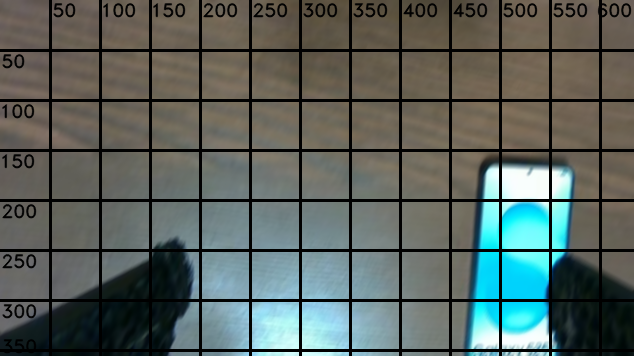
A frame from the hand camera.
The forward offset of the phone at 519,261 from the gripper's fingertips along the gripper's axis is 15.1 centimetres.
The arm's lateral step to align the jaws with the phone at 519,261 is 11.5 centimetres to the right.
